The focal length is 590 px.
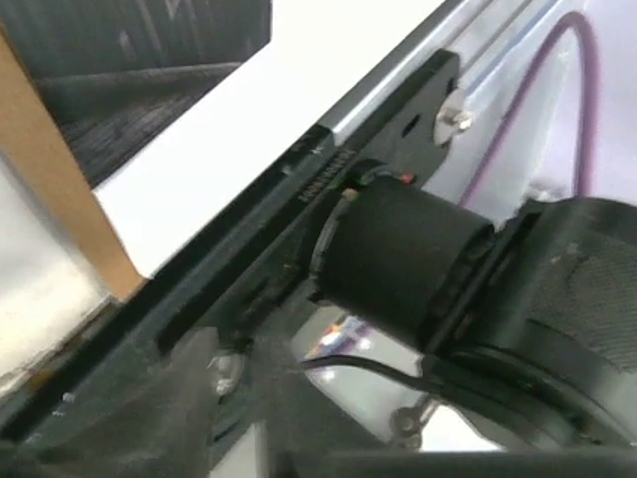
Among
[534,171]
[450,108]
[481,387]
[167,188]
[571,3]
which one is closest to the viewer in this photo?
[167,188]

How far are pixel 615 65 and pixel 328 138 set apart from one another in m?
0.333

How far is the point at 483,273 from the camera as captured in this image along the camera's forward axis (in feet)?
0.719

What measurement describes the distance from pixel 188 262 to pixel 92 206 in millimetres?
57

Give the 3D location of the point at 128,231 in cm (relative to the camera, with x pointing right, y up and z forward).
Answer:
(-5.5, 0.2, 16.5)

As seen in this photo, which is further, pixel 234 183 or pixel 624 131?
pixel 624 131

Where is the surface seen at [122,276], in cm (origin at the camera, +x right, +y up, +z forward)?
(-5.8, -1.1, 17.0)

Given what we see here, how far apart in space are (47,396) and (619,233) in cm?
18.5

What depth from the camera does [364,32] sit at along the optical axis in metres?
0.220

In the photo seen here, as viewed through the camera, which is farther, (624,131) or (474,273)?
(624,131)

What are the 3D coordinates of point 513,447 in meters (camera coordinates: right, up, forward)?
(0.062, -0.067, 0.189)

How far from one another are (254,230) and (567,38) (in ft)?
1.097

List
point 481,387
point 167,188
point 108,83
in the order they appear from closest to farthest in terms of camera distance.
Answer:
1. point 108,83
2. point 167,188
3. point 481,387

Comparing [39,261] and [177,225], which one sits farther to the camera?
[177,225]

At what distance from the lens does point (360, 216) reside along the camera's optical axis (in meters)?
0.239

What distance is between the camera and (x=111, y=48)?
0.436 feet

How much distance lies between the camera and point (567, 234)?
0.200m

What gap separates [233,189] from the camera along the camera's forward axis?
19.8 cm

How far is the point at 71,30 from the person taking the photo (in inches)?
4.83

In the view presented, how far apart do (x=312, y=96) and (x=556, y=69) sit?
315 mm

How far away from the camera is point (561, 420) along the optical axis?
18.3 cm

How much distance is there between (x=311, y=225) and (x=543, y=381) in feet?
0.341

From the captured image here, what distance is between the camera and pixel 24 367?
0.156 meters
